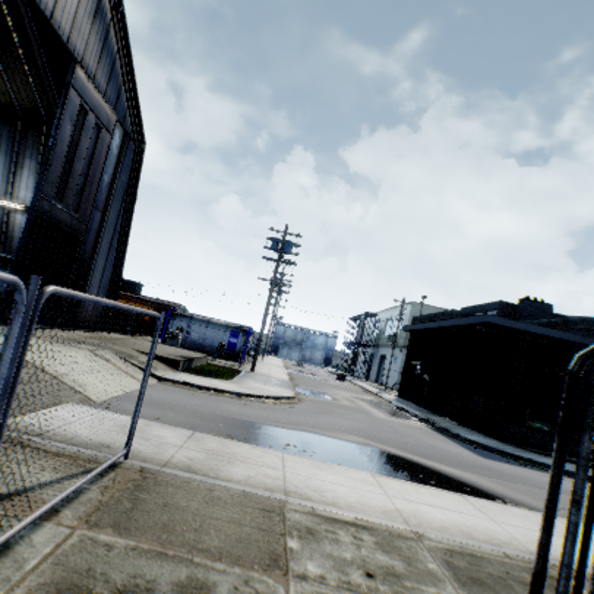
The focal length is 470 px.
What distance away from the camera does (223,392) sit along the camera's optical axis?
17.5 meters

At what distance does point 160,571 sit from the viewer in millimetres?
3996

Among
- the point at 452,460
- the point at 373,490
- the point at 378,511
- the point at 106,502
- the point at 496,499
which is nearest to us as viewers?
the point at 106,502

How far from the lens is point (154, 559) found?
13.7ft

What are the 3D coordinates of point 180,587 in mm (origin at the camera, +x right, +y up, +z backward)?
(-973, -2413, -3832)

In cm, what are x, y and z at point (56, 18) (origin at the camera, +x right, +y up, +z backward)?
(-851, 980, -1625)

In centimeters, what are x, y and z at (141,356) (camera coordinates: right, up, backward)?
(-653, -249, -1926)

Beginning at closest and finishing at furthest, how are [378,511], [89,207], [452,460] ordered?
[378,511] → [452,460] → [89,207]

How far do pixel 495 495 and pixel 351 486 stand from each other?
5079 millimetres

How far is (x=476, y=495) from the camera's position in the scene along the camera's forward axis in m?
10.8

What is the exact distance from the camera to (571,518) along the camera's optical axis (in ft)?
10.9

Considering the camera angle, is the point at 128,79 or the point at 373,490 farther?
the point at 128,79

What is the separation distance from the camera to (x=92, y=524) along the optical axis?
4530mm

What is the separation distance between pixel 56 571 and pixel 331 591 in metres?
2.42

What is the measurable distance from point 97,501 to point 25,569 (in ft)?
5.12

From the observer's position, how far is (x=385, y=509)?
735 centimetres

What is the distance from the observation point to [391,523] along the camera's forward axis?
678 centimetres

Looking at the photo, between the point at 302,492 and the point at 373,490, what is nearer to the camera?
the point at 302,492

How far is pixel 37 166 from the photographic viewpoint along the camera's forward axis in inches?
1041

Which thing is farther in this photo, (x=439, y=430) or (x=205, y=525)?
(x=439, y=430)

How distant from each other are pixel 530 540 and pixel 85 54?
2146 centimetres

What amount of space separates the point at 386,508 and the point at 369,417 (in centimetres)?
1438

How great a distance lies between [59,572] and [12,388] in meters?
1.59
